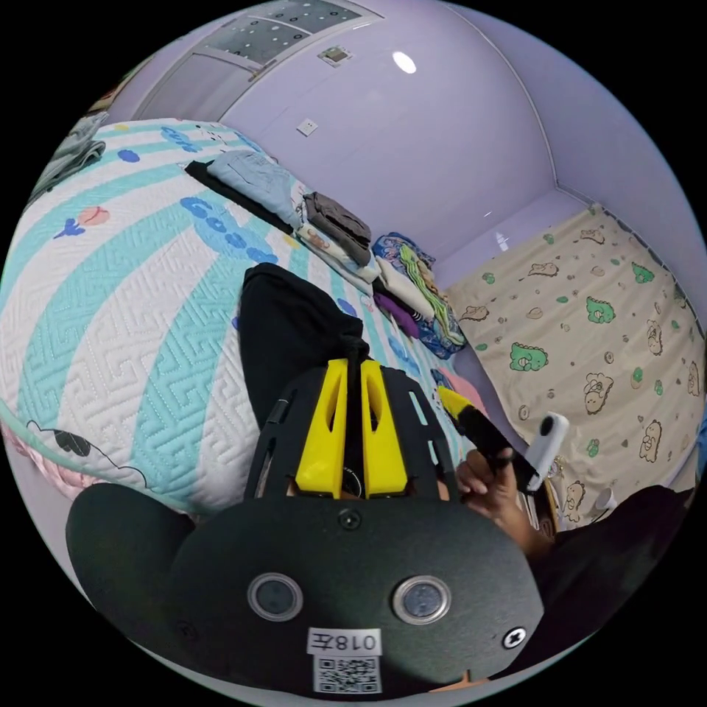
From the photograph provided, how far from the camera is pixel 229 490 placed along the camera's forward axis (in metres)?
0.188

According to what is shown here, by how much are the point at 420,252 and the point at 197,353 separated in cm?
225.7

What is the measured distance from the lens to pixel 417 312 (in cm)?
113.6

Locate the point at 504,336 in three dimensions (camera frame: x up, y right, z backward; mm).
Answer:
(184, 1146, -1362)

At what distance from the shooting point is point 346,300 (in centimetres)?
72.9

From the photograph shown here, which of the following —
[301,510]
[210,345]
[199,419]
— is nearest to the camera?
[301,510]

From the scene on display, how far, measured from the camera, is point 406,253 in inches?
67.54

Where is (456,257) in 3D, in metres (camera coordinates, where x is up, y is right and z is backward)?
(1.174, 1.155, -2.046)

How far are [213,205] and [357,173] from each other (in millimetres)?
1601

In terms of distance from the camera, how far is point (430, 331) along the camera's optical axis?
139.1cm

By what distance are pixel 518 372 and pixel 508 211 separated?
1.994m

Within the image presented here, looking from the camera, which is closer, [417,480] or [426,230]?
[417,480]

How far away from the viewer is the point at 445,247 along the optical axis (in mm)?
2052

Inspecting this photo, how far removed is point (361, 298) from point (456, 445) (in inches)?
32.34

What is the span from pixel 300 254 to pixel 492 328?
1.533 metres

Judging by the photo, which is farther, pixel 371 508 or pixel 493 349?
pixel 493 349

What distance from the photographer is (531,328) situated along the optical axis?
122.4 cm

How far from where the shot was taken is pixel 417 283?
1.478 m

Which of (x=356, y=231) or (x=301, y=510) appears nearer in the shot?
(x=301, y=510)

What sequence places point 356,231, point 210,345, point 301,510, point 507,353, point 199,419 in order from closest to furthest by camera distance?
point 301,510 → point 199,419 → point 210,345 → point 356,231 → point 507,353

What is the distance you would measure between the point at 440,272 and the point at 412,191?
930 mm

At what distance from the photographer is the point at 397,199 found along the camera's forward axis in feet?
5.218

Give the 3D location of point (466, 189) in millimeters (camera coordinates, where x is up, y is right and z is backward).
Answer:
(1743, 1131, -1509)
